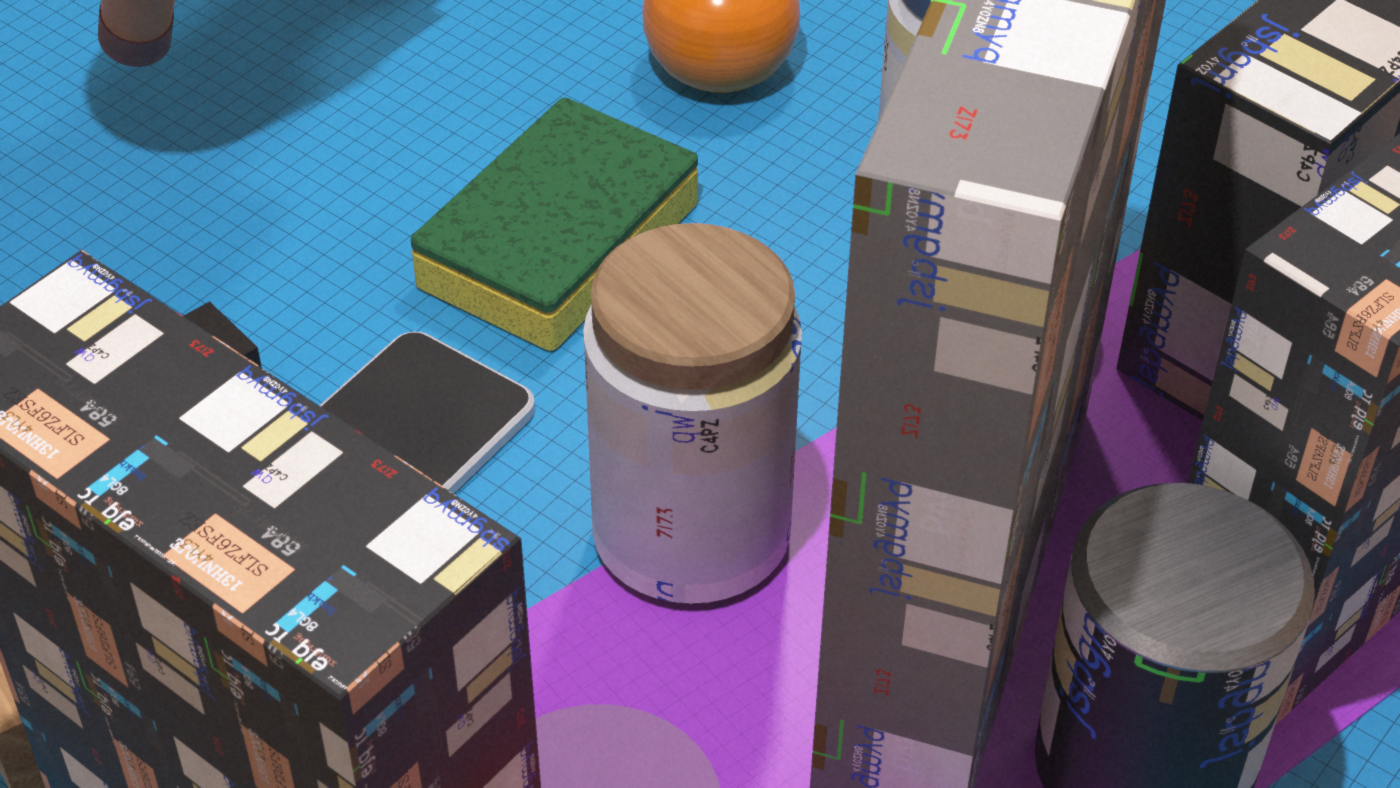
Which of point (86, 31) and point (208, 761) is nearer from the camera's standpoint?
point (208, 761)

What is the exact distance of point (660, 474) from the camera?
0.770m

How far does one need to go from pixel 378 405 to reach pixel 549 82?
215 mm

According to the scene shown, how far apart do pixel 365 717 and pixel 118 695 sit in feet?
0.396

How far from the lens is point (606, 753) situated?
2.546 ft

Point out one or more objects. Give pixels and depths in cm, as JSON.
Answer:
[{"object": "jar", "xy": [692, 411], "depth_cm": 74.4}, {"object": "can", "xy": [1172, 642], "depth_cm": 67.8}]

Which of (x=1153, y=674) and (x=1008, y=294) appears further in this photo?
(x=1153, y=674)

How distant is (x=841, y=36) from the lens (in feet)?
3.463

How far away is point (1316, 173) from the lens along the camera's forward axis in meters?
0.778

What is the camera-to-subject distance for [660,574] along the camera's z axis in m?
0.809

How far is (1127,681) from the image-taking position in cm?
69.2

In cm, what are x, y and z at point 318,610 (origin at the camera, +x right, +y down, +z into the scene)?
(-9.0, 5.1, 53.5)

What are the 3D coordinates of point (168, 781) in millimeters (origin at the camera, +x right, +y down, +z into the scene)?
(-149, 108, 637)

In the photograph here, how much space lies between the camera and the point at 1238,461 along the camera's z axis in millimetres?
732

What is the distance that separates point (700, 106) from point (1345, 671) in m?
0.386

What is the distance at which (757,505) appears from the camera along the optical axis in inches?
31.14

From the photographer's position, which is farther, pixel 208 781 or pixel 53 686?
pixel 53 686

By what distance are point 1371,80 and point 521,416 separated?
13.24 inches
